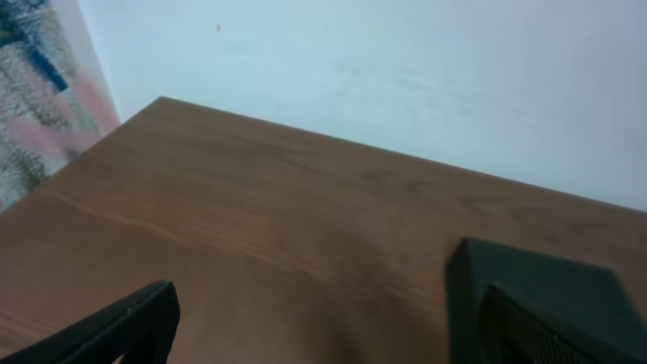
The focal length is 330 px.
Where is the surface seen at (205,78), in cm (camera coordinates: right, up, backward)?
(-27.2, 23.5, -73.7)

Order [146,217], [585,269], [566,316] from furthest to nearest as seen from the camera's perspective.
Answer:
1. [146,217]
2. [585,269]
3. [566,316]

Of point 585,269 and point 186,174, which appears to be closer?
point 585,269

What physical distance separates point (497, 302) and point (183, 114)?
765 millimetres

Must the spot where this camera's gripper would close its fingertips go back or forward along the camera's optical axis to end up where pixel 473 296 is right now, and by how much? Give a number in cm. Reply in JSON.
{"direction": "forward", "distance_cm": 28.6}

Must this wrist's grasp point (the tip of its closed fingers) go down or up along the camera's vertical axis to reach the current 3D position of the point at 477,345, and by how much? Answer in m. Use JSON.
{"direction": "down", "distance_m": 0.139}

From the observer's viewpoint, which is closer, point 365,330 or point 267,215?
point 365,330

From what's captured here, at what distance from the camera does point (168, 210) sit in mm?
527

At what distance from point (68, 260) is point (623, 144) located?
93.9 cm

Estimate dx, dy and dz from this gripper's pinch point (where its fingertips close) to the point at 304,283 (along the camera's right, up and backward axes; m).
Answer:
(-0.029, -0.108, -0.366)

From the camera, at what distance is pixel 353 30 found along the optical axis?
604mm

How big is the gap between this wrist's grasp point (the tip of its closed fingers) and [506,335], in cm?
4.8

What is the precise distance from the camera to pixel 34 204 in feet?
1.66

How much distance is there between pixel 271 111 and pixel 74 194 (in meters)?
0.40

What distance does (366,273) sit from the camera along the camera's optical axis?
1.590 ft

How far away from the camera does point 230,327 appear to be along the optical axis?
406mm

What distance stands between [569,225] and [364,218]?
1.287 ft

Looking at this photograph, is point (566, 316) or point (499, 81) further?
point (499, 81)

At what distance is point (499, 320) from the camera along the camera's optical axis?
0.08 meters

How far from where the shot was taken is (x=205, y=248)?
484 mm

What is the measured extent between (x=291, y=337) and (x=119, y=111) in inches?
30.69

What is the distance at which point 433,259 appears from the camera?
51.7 centimetres

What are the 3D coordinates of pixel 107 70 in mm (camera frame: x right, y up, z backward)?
(-533, 274, -792)

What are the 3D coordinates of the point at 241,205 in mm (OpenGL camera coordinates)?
(-144, -39, -554)

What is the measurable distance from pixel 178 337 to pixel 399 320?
0.28 m

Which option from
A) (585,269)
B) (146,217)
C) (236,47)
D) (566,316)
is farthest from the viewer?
(236,47)

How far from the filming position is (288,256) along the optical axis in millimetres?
492
